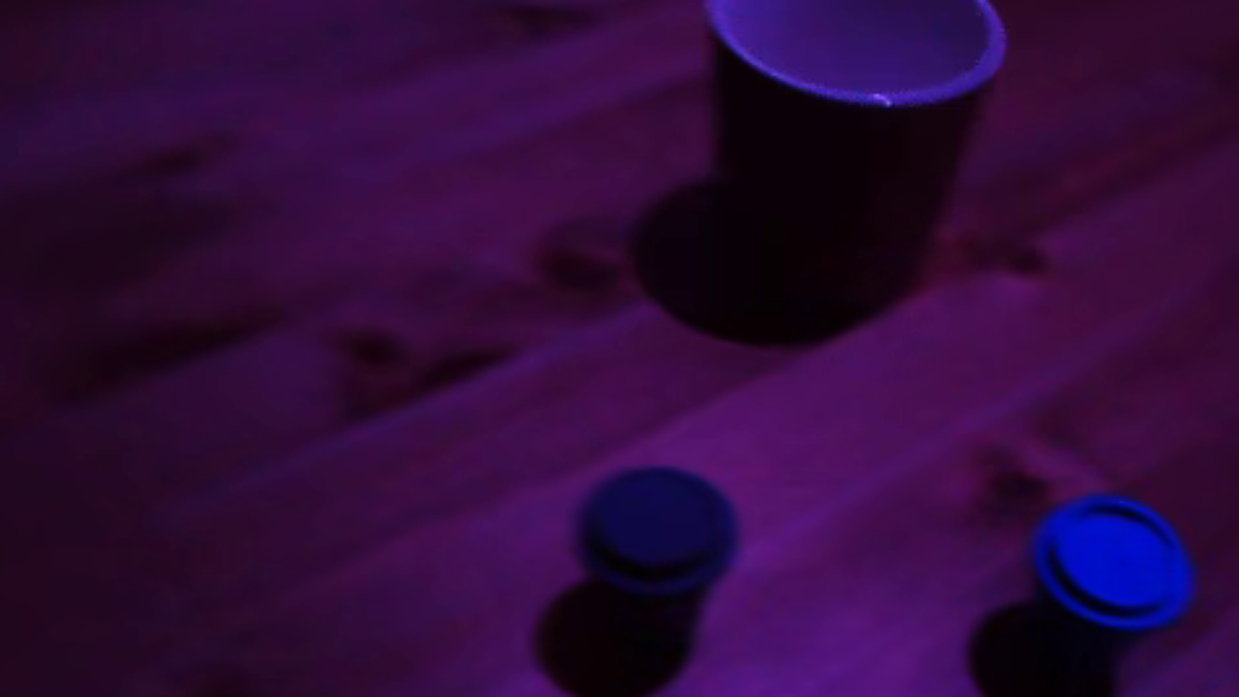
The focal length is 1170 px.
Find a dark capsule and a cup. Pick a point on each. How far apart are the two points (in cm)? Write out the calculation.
Dark capsule: at (658, 546), depth ≈ 26.1 cm
Cup: at (851, 129), depth ≈ 31.0 cm
Gap across the image ≈ 11.8 cm
Depth gap = 31.0 - 26.1 = 4.9 cm
Straight-line distance = sqrt(gap across the image^2 + depth gap^2) = sqrt(11.8^2 + 4.9^2) = 12.8 cm
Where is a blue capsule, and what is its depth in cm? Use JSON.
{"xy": [1112, 580], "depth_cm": 27.1}
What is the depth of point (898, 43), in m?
0.368
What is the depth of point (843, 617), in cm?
30.5
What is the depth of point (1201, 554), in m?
0.331
